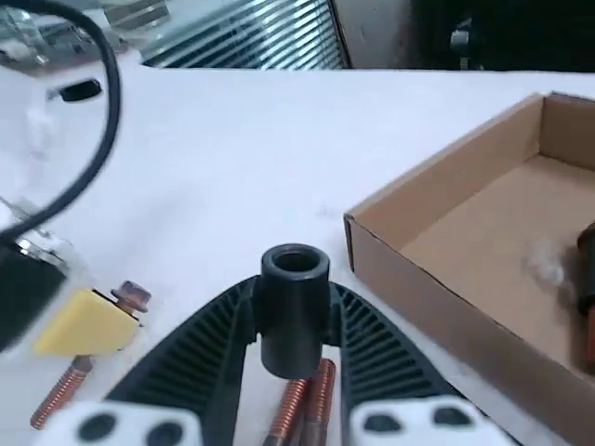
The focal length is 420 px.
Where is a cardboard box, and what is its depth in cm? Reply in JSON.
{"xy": [441, 242], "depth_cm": 24.4}
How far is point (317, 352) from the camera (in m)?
0.129
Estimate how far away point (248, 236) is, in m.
0.281
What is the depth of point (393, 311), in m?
0.215
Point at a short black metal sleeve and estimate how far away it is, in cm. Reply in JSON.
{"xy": [292, 297], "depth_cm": 11.5}
